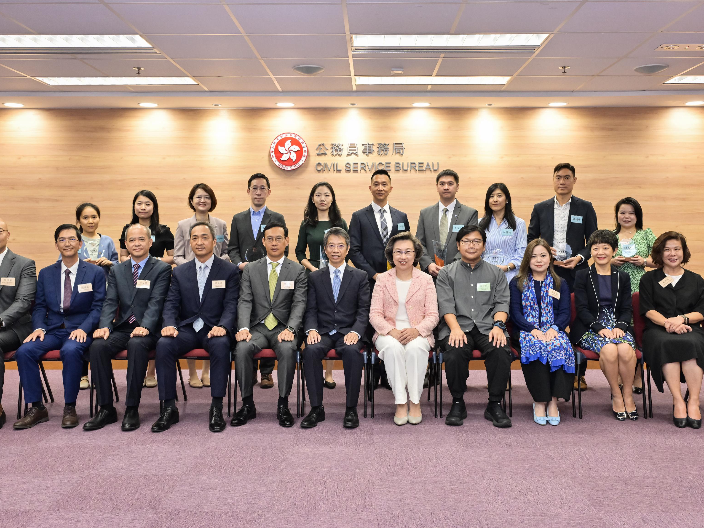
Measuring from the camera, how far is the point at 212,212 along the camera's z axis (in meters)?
6.93

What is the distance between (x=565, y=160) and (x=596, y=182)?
1.62 feet

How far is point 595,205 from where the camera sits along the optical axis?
669 cm

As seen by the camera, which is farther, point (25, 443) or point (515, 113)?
point (515, 113)

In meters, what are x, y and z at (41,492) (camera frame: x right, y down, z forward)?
(-1.68, 1.24, 2.83)

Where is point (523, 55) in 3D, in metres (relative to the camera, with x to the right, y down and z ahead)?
(1.68, -2.04, 5.00)

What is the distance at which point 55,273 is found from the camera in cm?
432

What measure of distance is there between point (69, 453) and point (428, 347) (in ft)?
8.46

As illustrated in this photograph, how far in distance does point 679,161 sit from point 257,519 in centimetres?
676

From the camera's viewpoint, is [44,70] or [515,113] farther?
[515,113]

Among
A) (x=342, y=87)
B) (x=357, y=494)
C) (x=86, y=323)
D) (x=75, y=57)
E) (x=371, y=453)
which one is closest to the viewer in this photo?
(x=357, y=494)

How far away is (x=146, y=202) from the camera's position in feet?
16.8

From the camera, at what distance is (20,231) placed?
22.5 feet

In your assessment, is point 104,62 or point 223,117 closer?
point 104,62

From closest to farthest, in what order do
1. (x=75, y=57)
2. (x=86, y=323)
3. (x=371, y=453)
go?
(x=371, y=453) → (x=86, y=323) → (x=75, y=57)

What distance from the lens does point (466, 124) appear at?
265 inches

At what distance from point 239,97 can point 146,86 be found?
3.56 feet

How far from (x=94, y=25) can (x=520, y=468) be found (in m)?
4.78

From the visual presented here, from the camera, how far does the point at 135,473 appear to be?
3.07m

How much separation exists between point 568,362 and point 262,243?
9.59 ft

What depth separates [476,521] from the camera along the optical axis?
2.47 meters

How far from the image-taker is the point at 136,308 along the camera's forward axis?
4.20 m

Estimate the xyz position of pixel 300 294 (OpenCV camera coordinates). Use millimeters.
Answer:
(-419, 249, 4230)
